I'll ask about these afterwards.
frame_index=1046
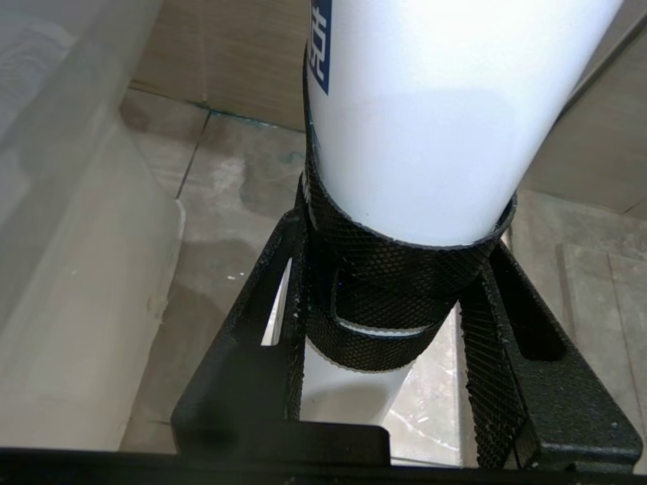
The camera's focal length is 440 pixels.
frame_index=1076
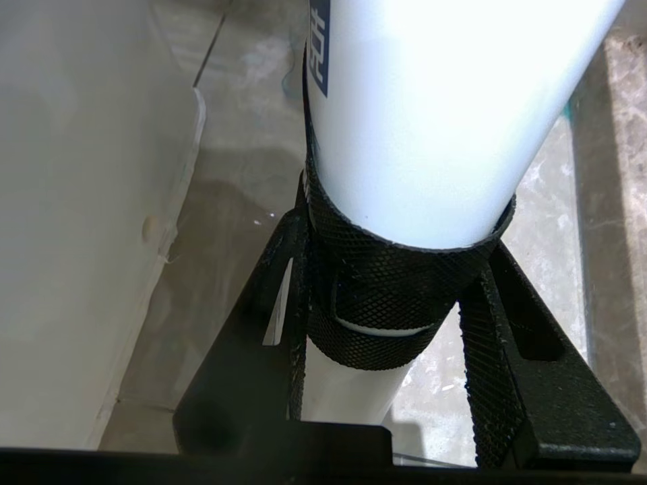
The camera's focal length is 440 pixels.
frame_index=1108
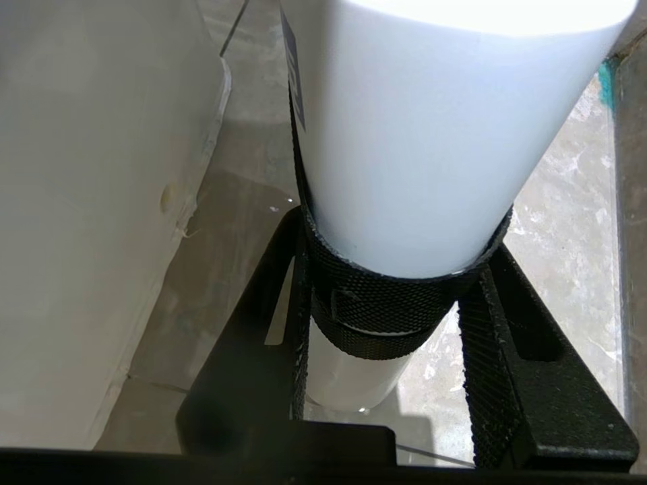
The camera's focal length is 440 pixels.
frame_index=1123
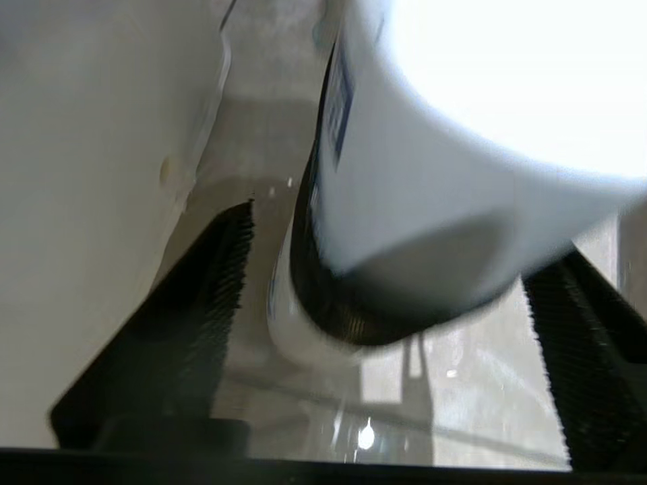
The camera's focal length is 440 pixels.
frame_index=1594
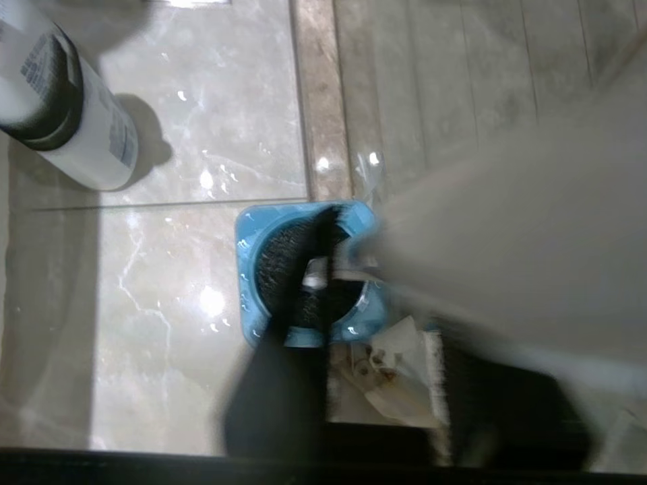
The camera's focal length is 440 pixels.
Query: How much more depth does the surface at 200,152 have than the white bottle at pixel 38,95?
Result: 200 mm.
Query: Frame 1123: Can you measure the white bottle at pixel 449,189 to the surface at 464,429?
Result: 241 mm.
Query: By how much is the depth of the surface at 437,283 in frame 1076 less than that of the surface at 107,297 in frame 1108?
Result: 123 mm.
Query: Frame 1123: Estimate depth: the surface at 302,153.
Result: 306 mm.
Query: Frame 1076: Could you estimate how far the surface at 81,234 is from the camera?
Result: 196 mm.
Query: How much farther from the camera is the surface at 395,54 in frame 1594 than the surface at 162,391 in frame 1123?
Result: 443 mm.
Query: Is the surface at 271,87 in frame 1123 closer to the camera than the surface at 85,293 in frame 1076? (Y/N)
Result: N.
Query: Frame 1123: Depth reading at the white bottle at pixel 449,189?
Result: 60 mm.
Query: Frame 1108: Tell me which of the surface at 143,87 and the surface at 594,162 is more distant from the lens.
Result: The surface at 594,162.
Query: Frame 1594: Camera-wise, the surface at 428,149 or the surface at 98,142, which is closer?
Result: The surface at 98,142.
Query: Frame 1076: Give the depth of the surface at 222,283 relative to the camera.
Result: 291 mm.
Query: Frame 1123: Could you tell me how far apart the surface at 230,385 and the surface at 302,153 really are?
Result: 159 mm.
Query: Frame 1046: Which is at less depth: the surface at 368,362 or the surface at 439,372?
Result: The surface at 368,362.
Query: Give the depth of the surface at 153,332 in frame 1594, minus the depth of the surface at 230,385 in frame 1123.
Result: 211 mm.
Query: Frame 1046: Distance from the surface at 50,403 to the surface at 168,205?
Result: 220 mm.
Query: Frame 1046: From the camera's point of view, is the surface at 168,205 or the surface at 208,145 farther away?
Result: The surface at 208,145.
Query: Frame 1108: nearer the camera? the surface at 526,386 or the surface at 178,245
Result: The surface at 526,386.
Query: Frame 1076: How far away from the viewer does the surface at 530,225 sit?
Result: 348 mm.
